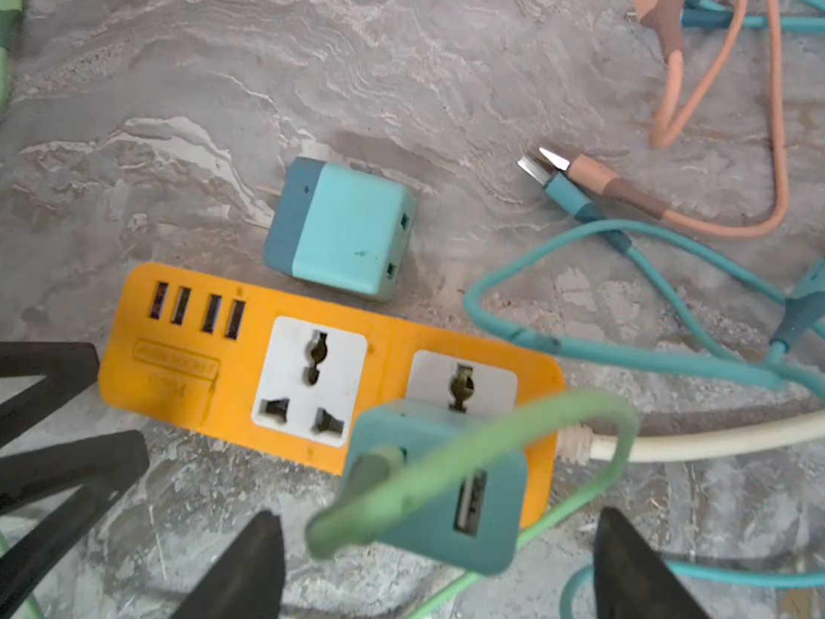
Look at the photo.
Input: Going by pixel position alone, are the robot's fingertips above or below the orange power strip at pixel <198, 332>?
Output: below
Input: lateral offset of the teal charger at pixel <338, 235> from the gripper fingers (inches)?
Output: left by 1.5 inches
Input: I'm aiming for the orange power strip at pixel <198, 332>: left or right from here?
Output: left
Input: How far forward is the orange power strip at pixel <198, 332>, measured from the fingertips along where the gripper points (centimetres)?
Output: 8.2 centimetres
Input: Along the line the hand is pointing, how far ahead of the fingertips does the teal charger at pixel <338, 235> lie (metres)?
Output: 0.101 metres
